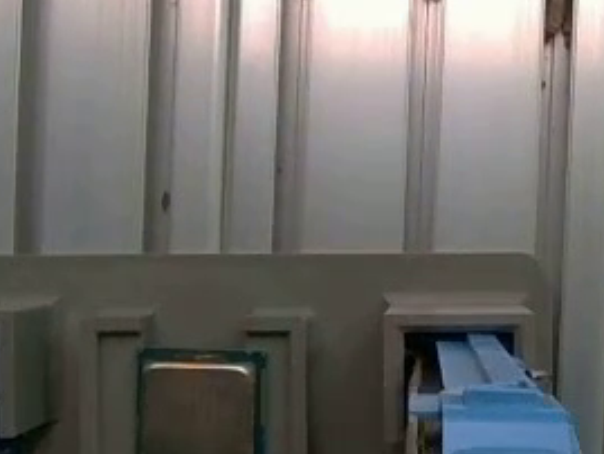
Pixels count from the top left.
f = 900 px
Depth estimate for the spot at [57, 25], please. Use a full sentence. By my estimate, the spot at [57, 25] is 288 mm from the camera.
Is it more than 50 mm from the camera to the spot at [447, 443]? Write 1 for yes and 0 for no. 1
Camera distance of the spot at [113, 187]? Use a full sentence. The camera is separated from the spot at [113, 187] by 284 mm.
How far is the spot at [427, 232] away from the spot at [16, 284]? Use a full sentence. distance from the spot at [427, 232] to the spot at [16, 284] is roughly 123 mm
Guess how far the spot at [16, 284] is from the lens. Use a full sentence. The spot at [16, 284] lies at roughly 278 mm from the camera.
